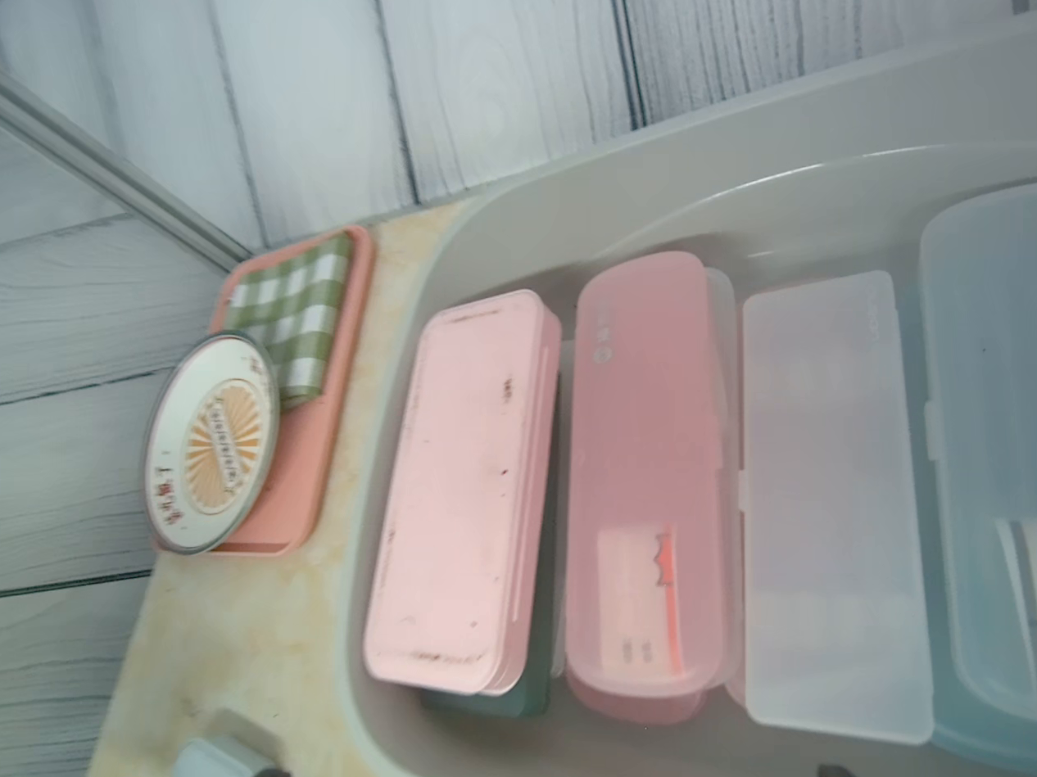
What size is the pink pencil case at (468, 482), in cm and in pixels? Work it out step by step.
Real size: about 19.0 cm
Edges: (438, 689), (497, 296)
Apparent size = sqrt((497 - 438)^2 + (689 - 296)^2) = 397 px
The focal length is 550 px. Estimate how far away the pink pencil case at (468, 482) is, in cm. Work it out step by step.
Depth = focal length * real size / apparent size = 550 * 19.0 / 397 = 26.3 cm
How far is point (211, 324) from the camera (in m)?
0.580
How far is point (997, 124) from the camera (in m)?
0.251
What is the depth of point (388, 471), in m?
0.308
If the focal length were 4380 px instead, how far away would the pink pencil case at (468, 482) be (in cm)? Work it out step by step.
Depth = focal length * real size / apparent size = 4380 * 19.0 / 397 = 209.6 cm
